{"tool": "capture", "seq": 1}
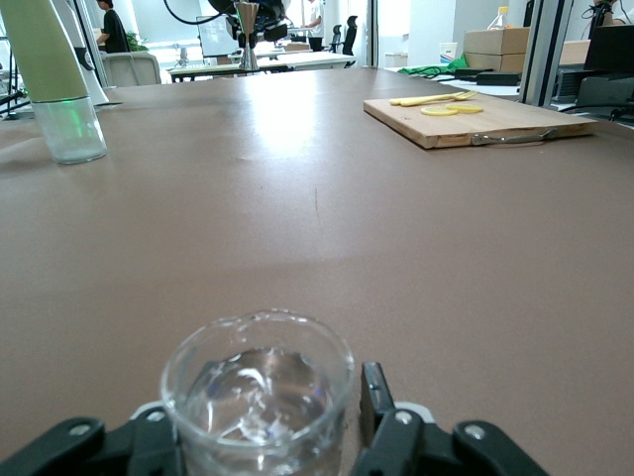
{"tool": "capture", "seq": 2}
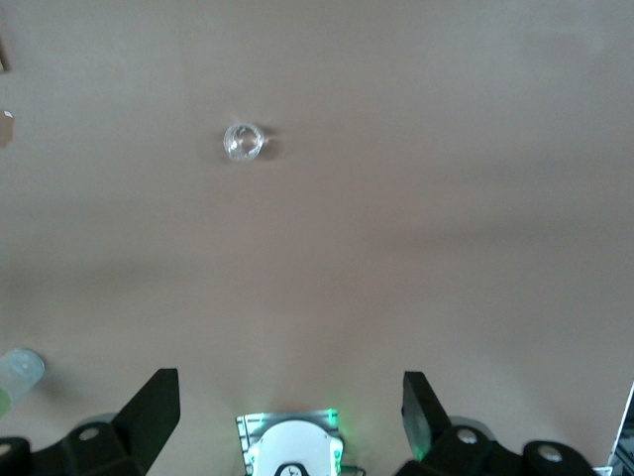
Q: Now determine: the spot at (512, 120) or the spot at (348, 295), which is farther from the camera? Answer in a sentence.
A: Of the spot at (512, 120) and the spot at (348, 295), the one with the larger depth is the spot at (348, 295).
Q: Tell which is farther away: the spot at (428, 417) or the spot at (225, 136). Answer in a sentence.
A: Of the spot at (428, 417) and the spot at (225, 136), the camera is farther from the spot at (225, 136).
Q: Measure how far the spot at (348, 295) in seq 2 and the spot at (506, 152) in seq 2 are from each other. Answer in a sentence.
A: The real-world distance between the spot at (348, 295) in seq 2 and the spot at (506, 152) in seq 2 is approximately 33.2 centimetres.
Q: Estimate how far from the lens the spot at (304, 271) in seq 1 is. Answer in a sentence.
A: The camera sees the spot at (304, 271) in seq 1 at a depth of 24.7 centimetres.
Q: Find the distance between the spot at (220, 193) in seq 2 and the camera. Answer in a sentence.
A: The spot at (220, 193) in seq 2 lies at roughly 58.4 centimetres from the camera.
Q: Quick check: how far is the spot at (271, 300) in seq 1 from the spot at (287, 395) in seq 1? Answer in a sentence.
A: The real-world distance between the spot at (271, 300) in seq 1 and the spot at (287, 395) in seq 1 is approximately 9.2 centimetres.
